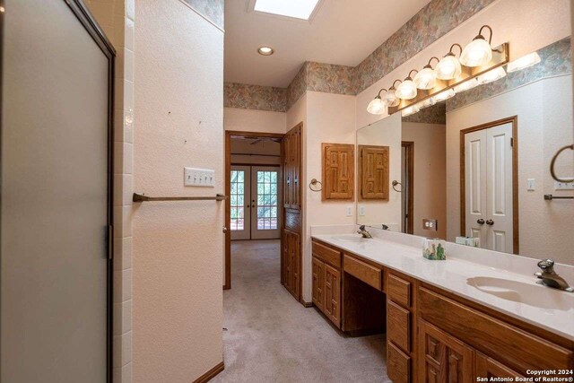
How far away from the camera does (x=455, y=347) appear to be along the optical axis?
1.21m

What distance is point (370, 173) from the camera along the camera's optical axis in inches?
114

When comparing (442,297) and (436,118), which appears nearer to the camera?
(442,297)

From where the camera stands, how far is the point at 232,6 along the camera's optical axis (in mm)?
2084

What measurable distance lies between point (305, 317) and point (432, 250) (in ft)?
4.73

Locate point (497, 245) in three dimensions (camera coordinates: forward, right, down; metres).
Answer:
(1.61, 1.24, 0.32)

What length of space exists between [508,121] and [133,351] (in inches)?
92.4

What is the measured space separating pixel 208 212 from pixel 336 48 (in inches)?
81.5

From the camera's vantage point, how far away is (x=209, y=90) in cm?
179

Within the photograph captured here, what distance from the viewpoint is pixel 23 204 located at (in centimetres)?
65

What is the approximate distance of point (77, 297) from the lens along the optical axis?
0.90 metres

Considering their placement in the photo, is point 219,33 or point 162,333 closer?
point 162,333

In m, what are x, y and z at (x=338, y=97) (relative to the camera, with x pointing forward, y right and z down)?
(3.05, 0.58, -1.06)

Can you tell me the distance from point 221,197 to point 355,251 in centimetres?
110

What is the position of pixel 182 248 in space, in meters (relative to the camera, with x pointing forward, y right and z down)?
(1.57, -0.60, 0.33)

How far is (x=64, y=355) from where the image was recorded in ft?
2.70

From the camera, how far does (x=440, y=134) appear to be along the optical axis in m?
2.05

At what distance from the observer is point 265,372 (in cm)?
185

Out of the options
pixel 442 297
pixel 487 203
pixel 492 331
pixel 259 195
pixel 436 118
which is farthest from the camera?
pixel 259 195

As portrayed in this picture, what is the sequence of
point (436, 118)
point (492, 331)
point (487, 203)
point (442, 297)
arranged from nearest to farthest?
point (492, 331)
point (442, 297)
point (487, 203)
point (436, 118)

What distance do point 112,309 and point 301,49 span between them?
8.62 feet

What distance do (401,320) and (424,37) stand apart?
2.07 metres

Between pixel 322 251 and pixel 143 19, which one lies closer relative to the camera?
pixel 143 19
